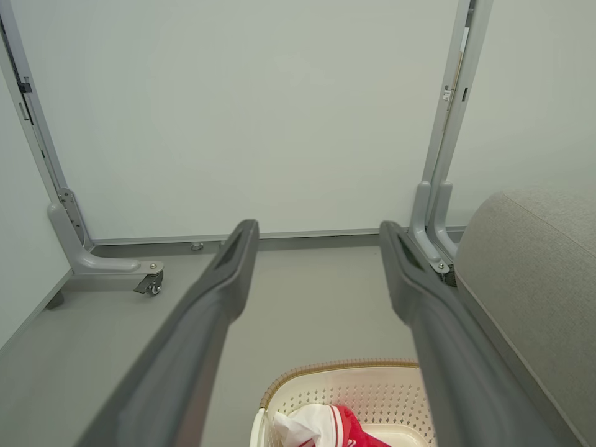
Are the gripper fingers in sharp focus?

No, they're blurry

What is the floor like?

Plain, smooth and grey

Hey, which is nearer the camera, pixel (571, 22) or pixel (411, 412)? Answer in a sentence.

Pixel (411, 412) is closer to the camera.

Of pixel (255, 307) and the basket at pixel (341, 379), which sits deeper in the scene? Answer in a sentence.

That's pixel (255, 307).

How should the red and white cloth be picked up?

Pinch a raised fold of the fabric between the fingers and lift it straight up.

